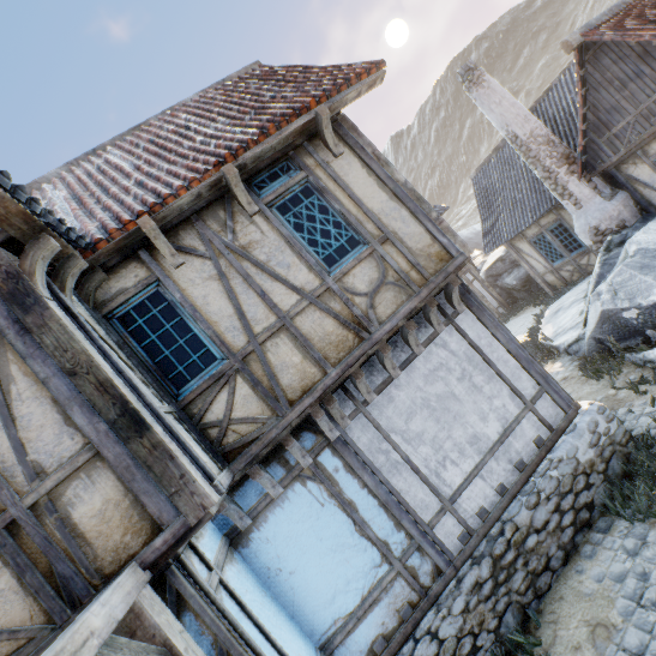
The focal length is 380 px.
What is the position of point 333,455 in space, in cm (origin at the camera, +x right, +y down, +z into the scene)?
(10, 172, 533)

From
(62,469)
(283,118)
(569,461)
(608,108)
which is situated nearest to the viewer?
(62,469)

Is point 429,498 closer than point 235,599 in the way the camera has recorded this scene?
No

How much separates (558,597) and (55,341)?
6.50 meters

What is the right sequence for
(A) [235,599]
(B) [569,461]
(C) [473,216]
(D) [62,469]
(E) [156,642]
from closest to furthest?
(E) [156,642] → (D) [62,469] → (A) [235,599] → (B) [569,461] → (C) [473,216]

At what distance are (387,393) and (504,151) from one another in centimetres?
1362

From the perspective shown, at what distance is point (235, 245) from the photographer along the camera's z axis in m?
5.12

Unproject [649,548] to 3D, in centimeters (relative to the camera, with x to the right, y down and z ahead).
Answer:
(388, 265, 454)

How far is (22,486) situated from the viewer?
3253 mm

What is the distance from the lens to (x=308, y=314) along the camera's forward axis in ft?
16.6

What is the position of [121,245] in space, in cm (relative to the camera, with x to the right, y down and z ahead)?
(-245, -100, 469)

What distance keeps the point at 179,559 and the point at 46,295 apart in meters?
2.64

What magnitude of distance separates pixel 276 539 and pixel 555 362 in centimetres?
890

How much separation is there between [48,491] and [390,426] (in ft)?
12.7

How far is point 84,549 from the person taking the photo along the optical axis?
3.22m

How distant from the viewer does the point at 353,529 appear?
17.0ft

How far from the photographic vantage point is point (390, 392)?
561cm

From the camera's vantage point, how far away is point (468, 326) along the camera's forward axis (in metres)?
6.00

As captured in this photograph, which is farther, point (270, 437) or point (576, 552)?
point (576, 552)

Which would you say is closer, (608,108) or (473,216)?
(608,108)

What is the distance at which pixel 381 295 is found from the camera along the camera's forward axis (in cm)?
527

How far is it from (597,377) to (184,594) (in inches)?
337

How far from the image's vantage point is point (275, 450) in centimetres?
524
